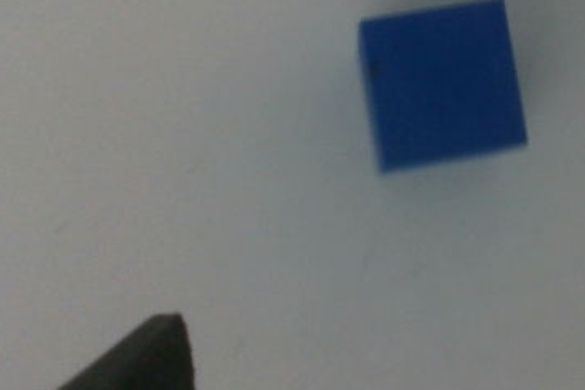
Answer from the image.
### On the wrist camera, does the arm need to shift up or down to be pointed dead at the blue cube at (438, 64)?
Aiming the end effector at the blue cube at (438, 64) requires, in the camera image, a move up.

